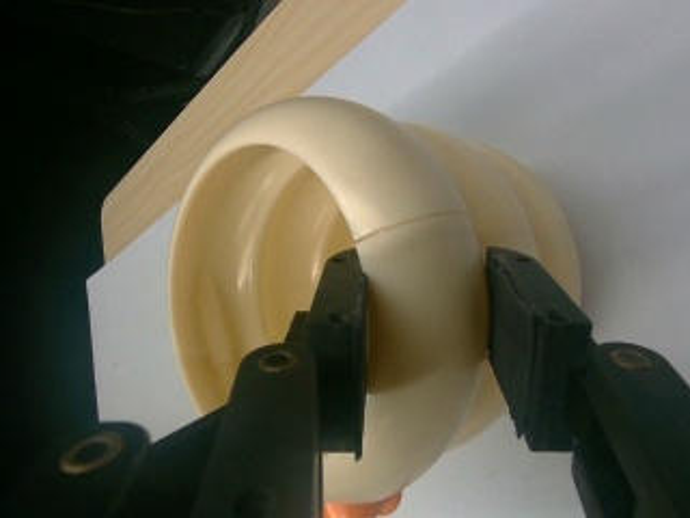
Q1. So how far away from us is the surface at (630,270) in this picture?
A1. 15.6 centimeters.

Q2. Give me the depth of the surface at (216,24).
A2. Estimated at 134.5 centimeters.

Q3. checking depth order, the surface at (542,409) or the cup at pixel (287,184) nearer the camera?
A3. It looks like the surface at (542,409) is nearer.

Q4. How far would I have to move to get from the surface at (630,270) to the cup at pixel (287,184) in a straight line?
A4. About 12.1 centimeters.

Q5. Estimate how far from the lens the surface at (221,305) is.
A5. Somewhere near 15.6 centimeters.

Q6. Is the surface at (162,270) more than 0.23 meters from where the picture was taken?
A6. yes

